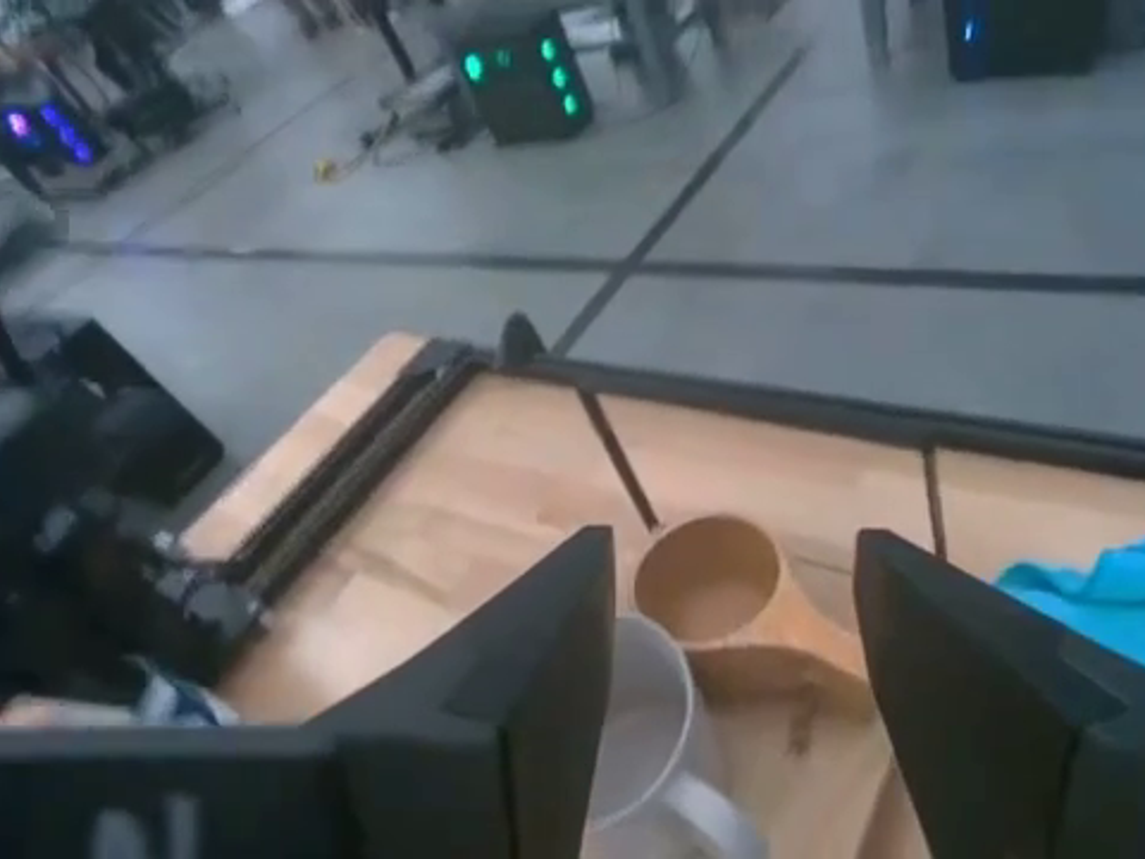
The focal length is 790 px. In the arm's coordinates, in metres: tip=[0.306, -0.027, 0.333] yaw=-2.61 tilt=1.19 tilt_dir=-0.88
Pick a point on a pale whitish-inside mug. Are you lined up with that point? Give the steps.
Pale whitish-inside mug: at (661, 810)
Where the gripper would land if lowered straight down: below the image
Gap right in the image ≈ -0.105 m
Gap up in the image ≈ 0.057 m
Image right, in the arm's axes = (cos(yaw), sin(yaw)) = (cos(-2.61), sin(-2.61)) = (-0.862, -0.507)
Image up, in the arm's axes = (-sin(yaw), cos(yaw)) = (0.507, -0.862)
Move = gap right × image right + gap up × image up = -0.105 × (-0.862, -0.507) + 0.057 × (0.507, -0.862) = (0.119, 0.004) m
Goal = tip + move = (0.306, -0.027) + (0.119, 0.004) = (0.425, -0.023) m
Length of the move = √(0.119² + 0.004²) = 0.119 m
Lined up (within 0.02 m)? 0.119 ≥ 0.02, so no
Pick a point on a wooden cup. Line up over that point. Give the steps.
Wooden cup: at (714, 583)
Where the gripper would land if lowered straight down: below the image
Gap right in the image ≈ -0.094 m
Gap up in the image ≈ 0.201 m
Image right, in the arm's axes = (cos(yaw), sin(yaw)) = (cos(-2.61), sin(-2.61)) = (-0.862, -0.507)
Image up, in the arm's axes = (-sin(yaw), cos(yaw)) = (0.507, -0.862)
Move = gap right × image right + gap up × image up = -0.094 × (-0.862, -0.507) + 0.201 × (0.507, -0.862) = (0.183, -0.126) m
Goal = tip + move = (0.306, -0.027) + (0.183, -0.126) = (0.489, -0.153) m
Length of the move = √(0.183² + (-0.126)²) = 0.222 m
Lined up to begin with (within 0.02 m)? 0.222 ≥ 0.02, so no
